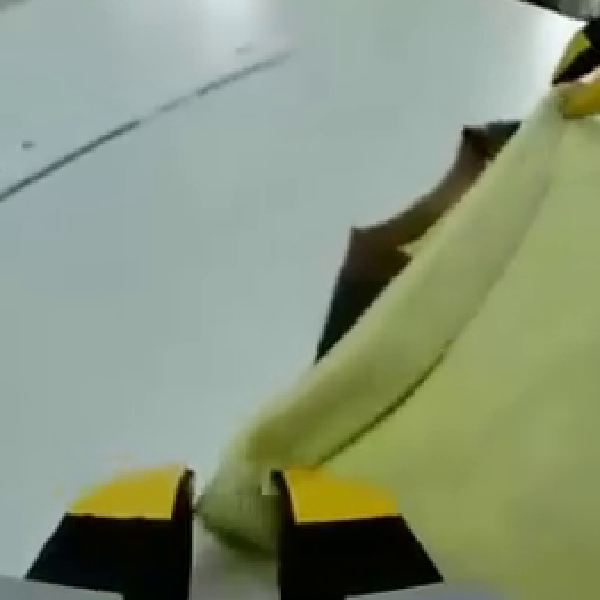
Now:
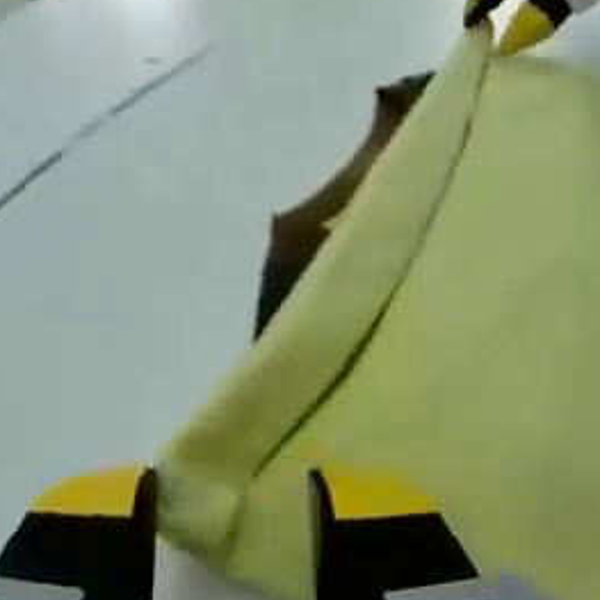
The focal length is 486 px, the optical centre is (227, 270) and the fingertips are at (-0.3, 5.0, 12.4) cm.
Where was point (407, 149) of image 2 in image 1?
[491, 194]
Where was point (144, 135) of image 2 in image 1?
[221, 125]
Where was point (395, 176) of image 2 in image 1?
[477, 218]
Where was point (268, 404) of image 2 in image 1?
[331, 415]
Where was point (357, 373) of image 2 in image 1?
[413, 400]
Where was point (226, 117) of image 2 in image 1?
[304, 124]
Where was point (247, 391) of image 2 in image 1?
[316, 398]
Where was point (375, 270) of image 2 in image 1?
[446, 305]
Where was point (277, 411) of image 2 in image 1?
[338, 423]
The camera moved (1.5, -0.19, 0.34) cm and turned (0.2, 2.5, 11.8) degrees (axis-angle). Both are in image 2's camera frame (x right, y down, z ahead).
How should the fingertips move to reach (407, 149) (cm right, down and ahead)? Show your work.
Same point in image 1: (491, 194)
Lens distortion: too large to triangulate
Estimated depth ≈ 20.4 cm
Right of the camera ≈ 8.1 cm
Down from the camera ≈ -5.5 cm
From the fingertips = (right, down, depth) − fingertips = (8.1, -5.5, 20.4) − (-0.3, 5.0, 12.4) = (8.4, -10.5, 8.0) cm
Between the fingers? no
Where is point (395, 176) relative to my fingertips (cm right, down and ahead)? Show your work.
Same point in image 1: (477, 218)
Lens distortion: too large to triangulate
Estimated depth ≈ 19.4 cm
Right of the camera ≈ 7.1 cm
Down from the camera ≈ -4.0 cm
From the fingertips = (right, down, depth) − fingertips = (7.1, -4.0, 19.4) − (-0.3, 5.0, 12.4) = (7.4, -9.0, 7.0) cm
Between the fingers? no
